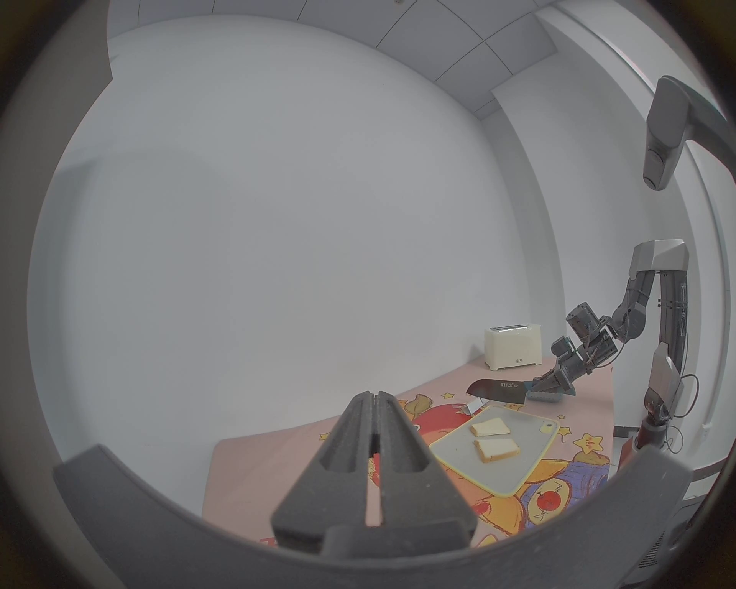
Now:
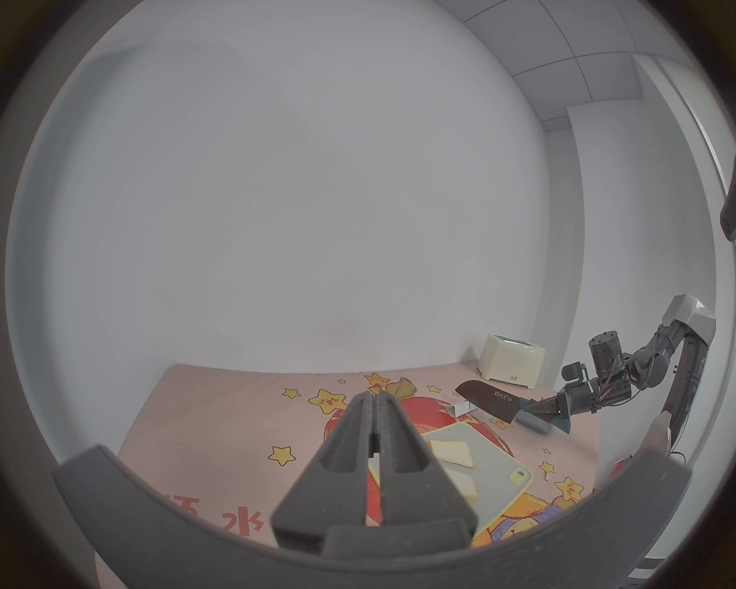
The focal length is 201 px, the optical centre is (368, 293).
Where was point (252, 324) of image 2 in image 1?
[277, 389]
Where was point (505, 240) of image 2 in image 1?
[472, 240]
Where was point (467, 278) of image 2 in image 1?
[448, 288]
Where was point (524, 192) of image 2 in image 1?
[476, 188]
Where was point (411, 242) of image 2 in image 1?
[388, 277]
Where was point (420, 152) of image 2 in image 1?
[371, 195]
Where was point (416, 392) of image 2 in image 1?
[433, 404]
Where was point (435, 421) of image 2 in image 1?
[453, 422]
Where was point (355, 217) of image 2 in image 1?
[334, 273]
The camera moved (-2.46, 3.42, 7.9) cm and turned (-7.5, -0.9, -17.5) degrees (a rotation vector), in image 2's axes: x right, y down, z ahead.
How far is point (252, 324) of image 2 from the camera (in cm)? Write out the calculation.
In image 1: (277, 389)
Lens distortion: too large to triangulate
Depth ≈ 39.8 cm
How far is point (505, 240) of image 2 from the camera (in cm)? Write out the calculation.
In image 1: (472, 240)
Lens distortion: too large to triangulate
Depth ≈ 83.7 cm
